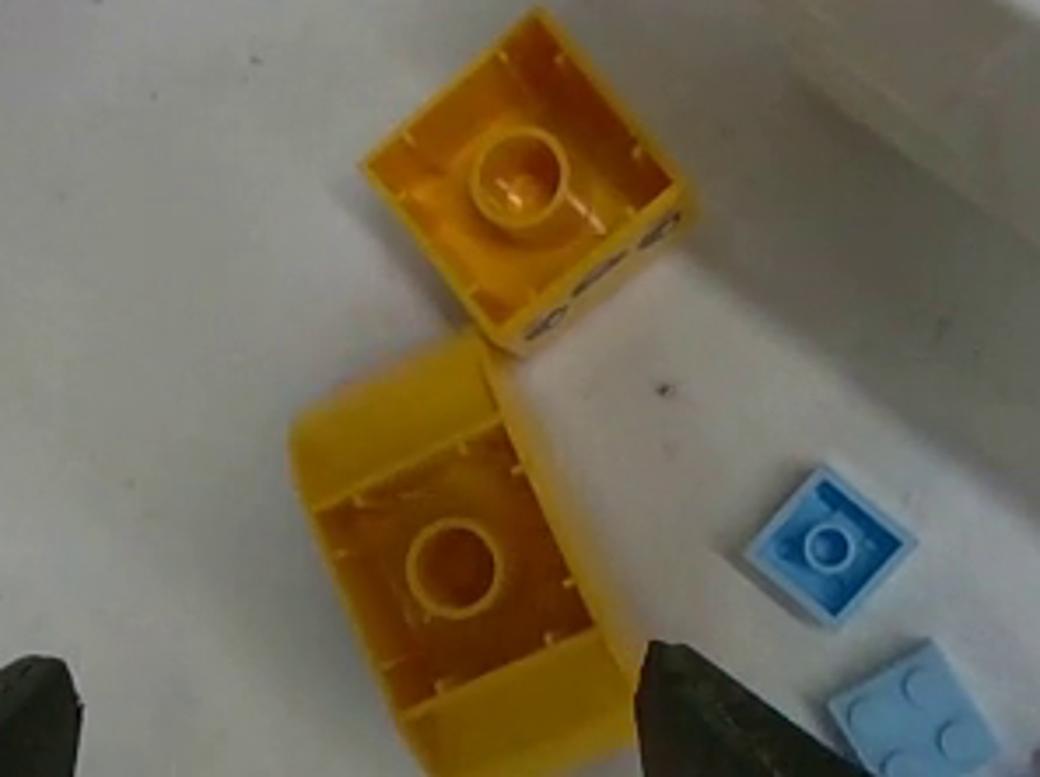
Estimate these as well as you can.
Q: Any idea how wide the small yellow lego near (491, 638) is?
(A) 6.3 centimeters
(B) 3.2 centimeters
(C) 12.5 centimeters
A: (B)
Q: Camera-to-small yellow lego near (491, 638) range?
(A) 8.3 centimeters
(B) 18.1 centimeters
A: (B)
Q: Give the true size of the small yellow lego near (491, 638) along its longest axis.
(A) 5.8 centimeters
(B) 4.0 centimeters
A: (A)
